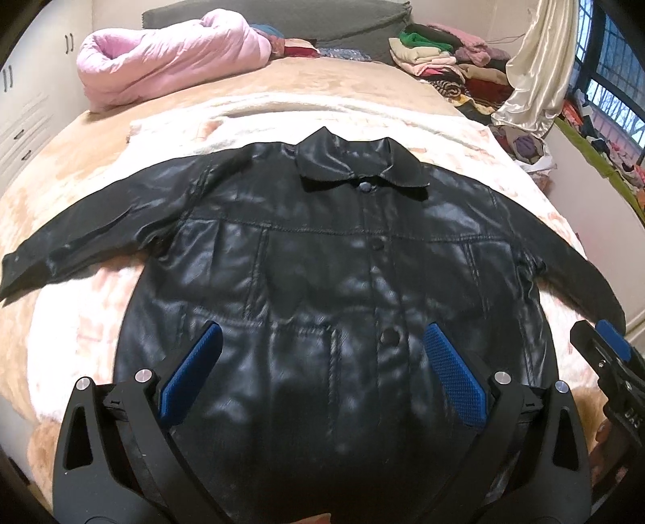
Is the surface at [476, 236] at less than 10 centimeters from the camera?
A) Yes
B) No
B)
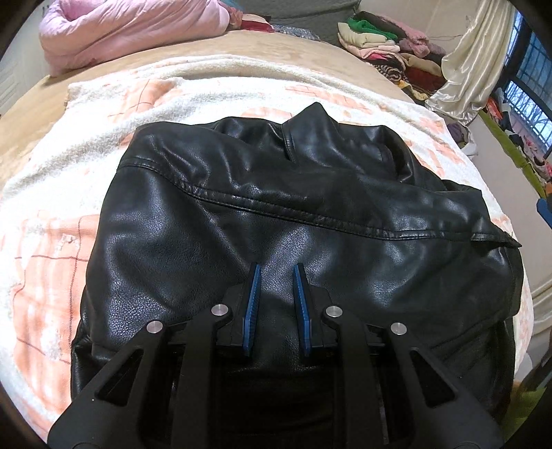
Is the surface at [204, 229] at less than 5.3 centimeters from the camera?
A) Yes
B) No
B)
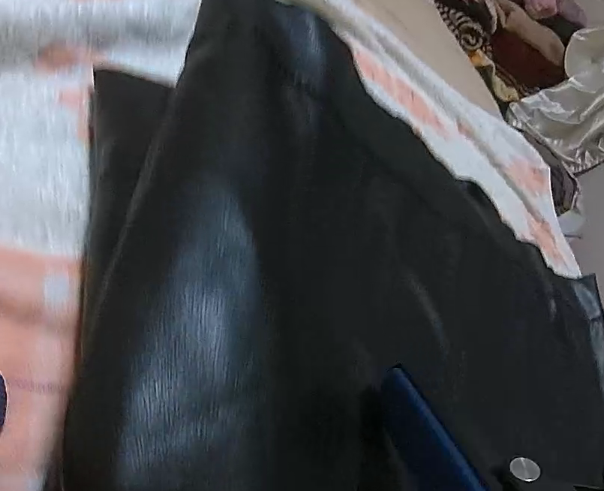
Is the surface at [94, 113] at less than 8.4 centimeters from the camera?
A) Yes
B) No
B)
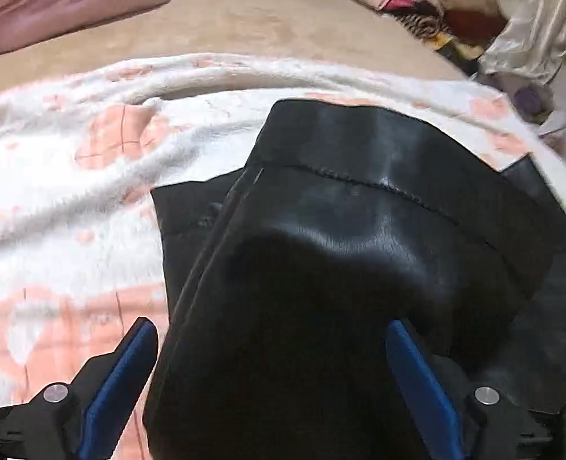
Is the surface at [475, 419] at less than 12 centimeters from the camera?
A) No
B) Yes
B)
